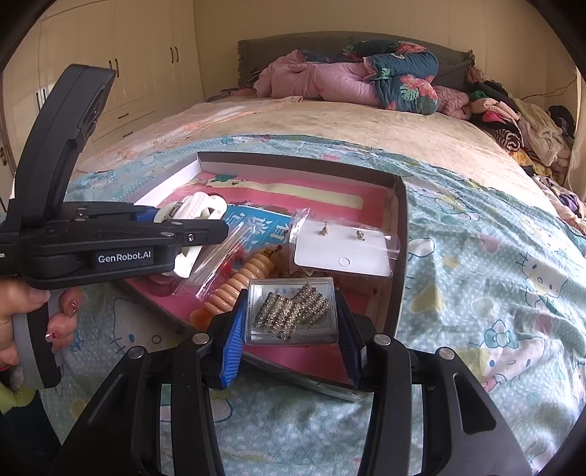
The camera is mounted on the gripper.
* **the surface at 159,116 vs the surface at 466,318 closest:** surface at 466,318
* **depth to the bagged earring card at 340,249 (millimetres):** 143
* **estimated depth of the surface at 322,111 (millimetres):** 749
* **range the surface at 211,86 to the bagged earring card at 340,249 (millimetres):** 2999
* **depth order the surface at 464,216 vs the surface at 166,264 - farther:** surface at 464,216
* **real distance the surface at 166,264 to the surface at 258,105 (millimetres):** 1073
